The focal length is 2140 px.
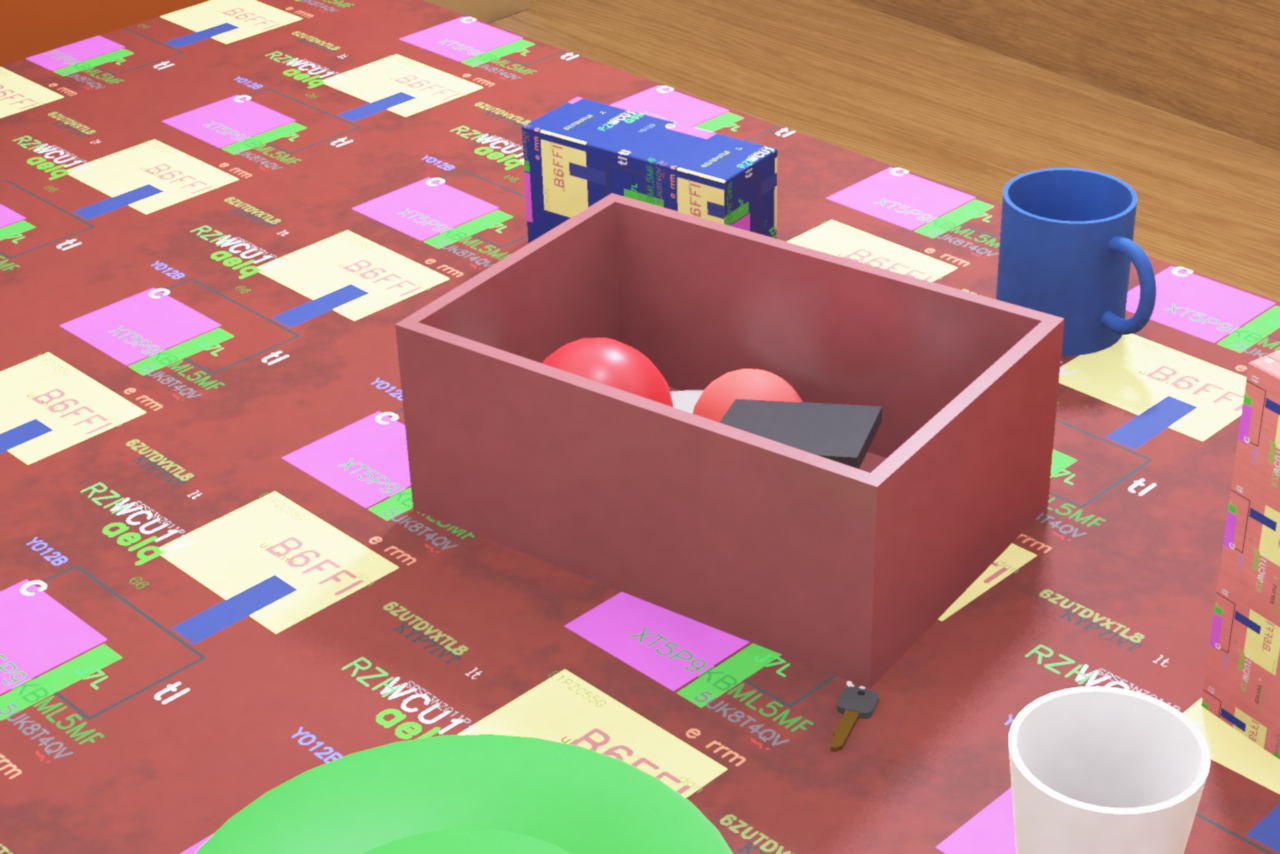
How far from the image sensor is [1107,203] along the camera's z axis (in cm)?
137.3

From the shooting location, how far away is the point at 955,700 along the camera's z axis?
3.474ft

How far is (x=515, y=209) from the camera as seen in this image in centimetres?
156.4

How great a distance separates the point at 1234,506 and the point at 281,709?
0.472 metres

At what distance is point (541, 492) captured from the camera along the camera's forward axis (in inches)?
45.23

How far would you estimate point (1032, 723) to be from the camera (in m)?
0.890

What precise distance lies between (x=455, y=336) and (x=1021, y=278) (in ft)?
1.295

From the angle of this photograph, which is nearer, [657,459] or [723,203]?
[657,459]

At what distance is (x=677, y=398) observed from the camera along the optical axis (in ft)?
4.167

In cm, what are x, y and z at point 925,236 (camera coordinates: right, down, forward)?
(20.1, -13.4, 150.8)

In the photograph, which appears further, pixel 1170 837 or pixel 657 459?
pixel 657 459

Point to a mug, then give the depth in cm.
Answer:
(1074, 255), 131.9 cm

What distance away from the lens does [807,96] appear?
159.98 inches

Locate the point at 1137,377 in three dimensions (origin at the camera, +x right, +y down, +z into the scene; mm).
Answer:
(310, -31, 1329)

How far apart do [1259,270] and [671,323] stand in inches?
91.00

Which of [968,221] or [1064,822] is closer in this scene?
[1064,822]

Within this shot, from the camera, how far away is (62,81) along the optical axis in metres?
1.805

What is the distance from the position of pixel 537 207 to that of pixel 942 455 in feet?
1.677
